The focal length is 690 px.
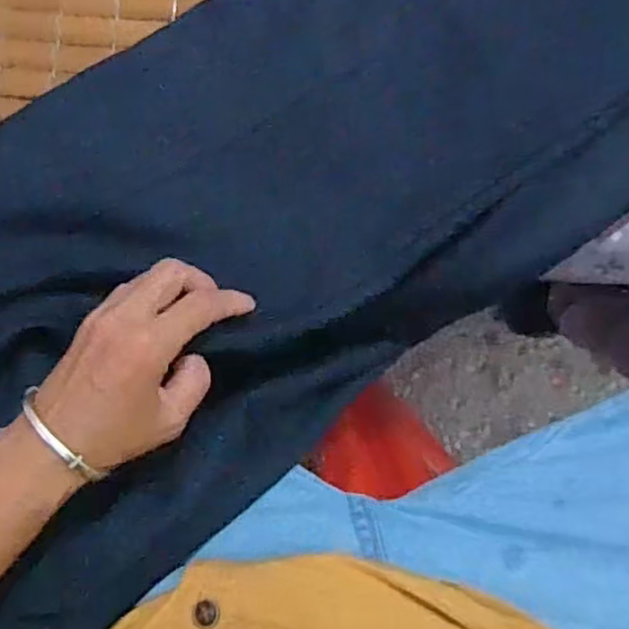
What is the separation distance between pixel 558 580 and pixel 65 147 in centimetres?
36.6

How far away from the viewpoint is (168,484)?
38.5 cm

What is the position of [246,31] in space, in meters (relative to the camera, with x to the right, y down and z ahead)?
(-0.047, -0.189, 0.445)

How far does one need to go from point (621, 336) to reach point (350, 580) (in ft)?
1.38

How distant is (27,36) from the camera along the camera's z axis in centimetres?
45.3

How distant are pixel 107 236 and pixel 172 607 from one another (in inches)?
8.28

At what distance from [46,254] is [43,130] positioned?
8.4 cm

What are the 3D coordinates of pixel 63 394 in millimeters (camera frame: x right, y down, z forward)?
(-124, 39, 323)

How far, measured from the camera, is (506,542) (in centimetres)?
41.3

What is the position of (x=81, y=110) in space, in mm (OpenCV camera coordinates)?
(-152, -133, 418)

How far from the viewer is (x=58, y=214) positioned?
40.2cm

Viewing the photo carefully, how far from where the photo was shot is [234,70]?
1.445 ft

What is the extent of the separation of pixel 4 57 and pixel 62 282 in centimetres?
19.0

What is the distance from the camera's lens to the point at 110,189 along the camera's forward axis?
0.41m

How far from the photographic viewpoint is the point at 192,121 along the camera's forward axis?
431mm

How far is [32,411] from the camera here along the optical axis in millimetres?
323

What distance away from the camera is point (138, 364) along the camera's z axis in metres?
0.32

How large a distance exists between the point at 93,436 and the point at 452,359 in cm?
66.6
